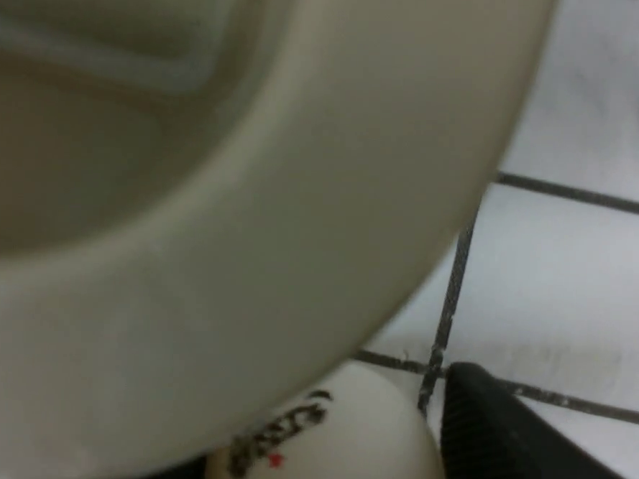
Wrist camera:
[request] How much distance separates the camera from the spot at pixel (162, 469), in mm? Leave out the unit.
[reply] 88
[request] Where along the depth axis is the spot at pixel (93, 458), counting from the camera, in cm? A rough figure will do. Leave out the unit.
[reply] 8
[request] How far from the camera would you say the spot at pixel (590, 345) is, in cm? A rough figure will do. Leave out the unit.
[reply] 13
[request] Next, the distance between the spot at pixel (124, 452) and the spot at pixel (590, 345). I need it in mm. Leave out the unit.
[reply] 89
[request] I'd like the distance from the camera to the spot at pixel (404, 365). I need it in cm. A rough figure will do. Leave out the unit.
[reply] 13
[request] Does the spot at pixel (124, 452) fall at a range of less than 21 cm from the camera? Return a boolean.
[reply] True
